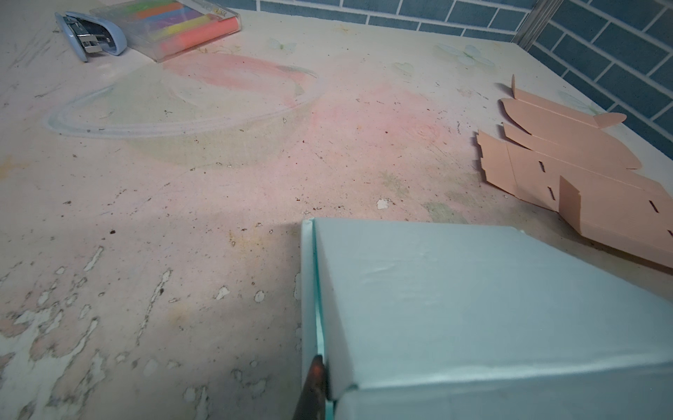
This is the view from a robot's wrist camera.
Depth-wise, of the point at 248,192 and the point at 300,20, the nearer is the point at 248,192.
Of the point at 128,113 and the point at 256,238, the lower depth value goes to the point at 256,238.
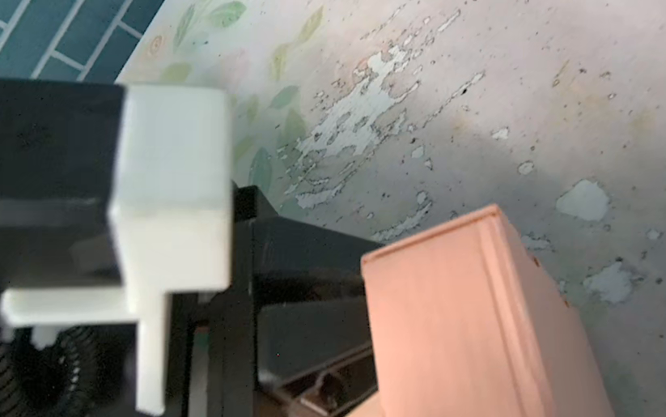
Depth-wise, of the point at 518,57 and the point at 62,236, the nearer is the point at 62,236.
Of the point at 57,260 and the point at 98,385, the lower depth value goes to the point at 57,260.
